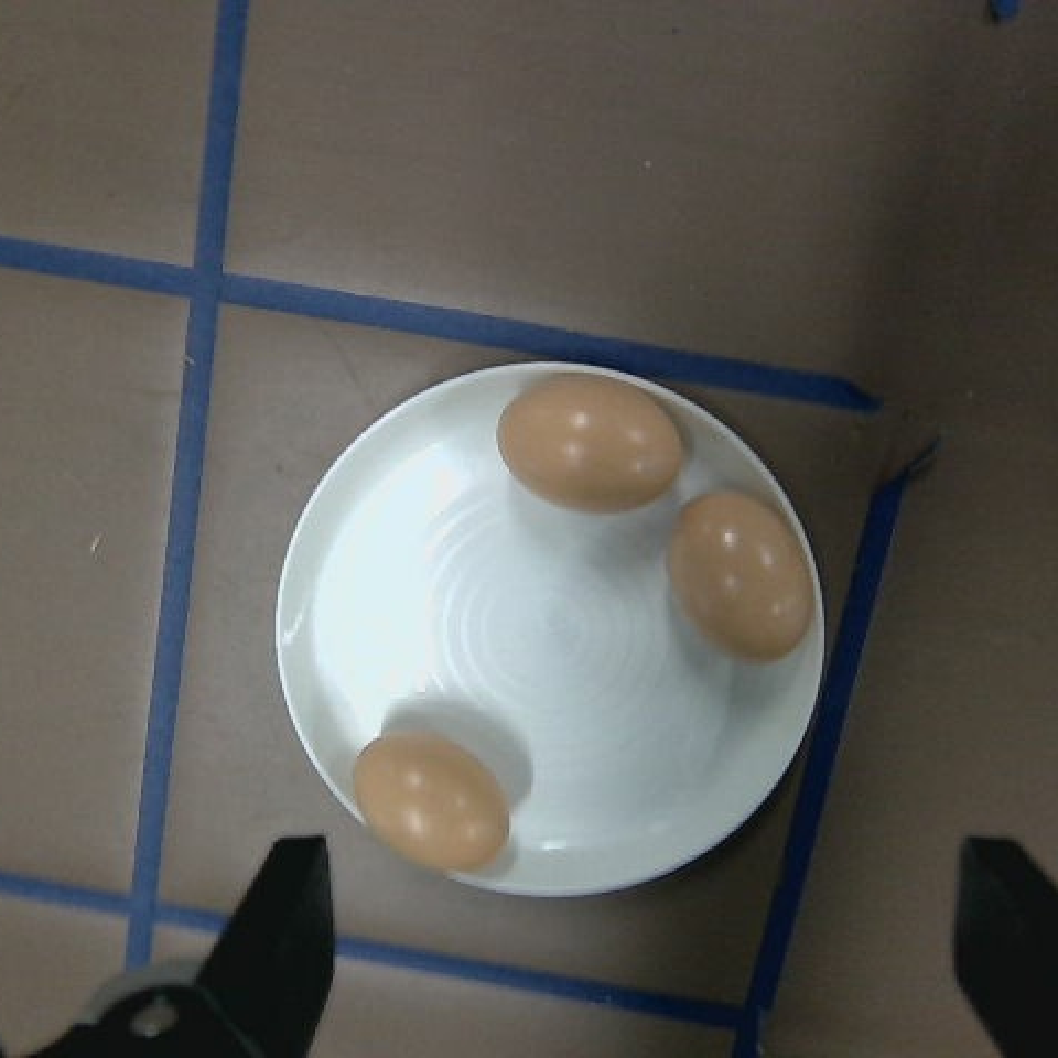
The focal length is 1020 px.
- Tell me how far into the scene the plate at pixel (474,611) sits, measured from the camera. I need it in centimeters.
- 35.5 cm
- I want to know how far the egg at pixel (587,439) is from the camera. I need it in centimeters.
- 30.9 cm
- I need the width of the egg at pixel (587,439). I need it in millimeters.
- 57 mm
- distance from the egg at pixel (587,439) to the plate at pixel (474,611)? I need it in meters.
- 0.081 m
